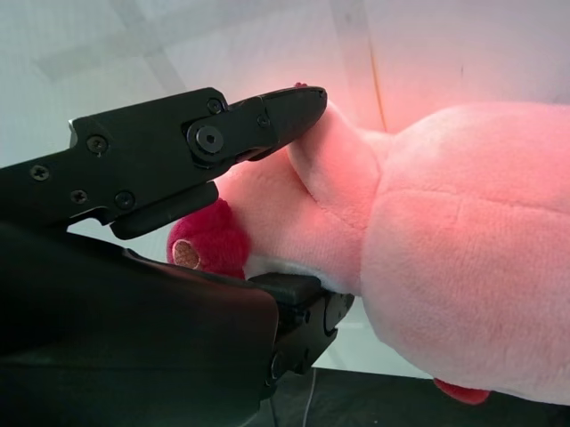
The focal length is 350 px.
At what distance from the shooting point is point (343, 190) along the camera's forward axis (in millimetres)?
111

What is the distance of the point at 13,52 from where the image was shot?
172 millimetres

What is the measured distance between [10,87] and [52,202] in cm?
17.9

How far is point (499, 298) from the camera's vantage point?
9.0 cm

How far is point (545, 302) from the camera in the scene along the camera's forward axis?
0.280ft

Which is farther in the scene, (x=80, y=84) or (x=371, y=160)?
(x=80, y=84)

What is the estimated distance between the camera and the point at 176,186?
8.2 centimetres

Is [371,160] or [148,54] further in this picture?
[148,54]

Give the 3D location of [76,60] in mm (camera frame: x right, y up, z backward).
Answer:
(-102, 75, -168)

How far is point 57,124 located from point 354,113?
170 mm

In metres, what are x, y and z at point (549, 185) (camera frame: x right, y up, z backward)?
(0.067, 0.008, -0.089)

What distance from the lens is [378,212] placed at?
10.7 centimetres

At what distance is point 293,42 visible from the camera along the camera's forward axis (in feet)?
0.454

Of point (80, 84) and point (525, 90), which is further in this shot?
point (80, 84)

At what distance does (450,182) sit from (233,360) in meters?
0.074

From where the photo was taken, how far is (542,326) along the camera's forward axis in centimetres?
8.6

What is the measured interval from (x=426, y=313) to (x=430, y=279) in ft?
0.033

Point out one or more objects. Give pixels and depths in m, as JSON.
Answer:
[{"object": "plush", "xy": [392, 258], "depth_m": 0.103}]
